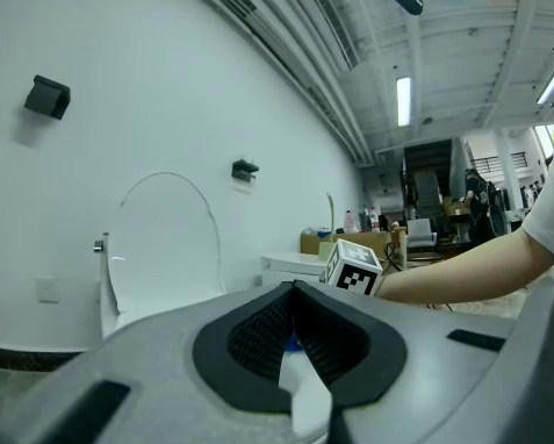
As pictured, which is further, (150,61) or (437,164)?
(437,164)

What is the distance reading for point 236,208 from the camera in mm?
1126

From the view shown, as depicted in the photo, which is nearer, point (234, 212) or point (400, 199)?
point (234, 212)

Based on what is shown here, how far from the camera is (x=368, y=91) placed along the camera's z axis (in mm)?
2160

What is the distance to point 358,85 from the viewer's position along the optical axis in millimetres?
2095

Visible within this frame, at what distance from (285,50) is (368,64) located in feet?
4.27

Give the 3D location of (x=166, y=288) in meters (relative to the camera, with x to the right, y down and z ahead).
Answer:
(-0.319, 0.202, 0.463)

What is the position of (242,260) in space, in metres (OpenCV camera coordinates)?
(-0.228, 0.258, 1.151)

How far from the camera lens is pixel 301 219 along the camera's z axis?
1.80 meters

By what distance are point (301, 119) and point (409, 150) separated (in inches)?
134.63

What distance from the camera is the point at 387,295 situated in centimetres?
23.2

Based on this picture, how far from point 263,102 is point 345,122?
200.4 centimetres

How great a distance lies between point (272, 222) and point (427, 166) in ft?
14.16

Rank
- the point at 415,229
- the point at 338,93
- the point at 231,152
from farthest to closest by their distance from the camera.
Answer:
the point at 415,229 > the point at 338,93 > the point at 231,152

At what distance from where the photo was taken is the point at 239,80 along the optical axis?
112.0 cm

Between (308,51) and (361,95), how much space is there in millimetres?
1353

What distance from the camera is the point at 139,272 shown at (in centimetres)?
41.5

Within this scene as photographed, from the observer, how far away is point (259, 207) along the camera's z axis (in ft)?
4.26

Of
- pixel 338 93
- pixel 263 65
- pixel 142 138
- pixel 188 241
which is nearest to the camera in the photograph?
pixel 188 241

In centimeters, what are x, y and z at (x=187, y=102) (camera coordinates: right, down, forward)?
(-53.0, -67.0, 81.2)

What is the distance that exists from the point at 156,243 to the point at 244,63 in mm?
1584

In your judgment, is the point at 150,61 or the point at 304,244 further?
the point at 304,244

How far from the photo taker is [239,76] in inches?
43.90
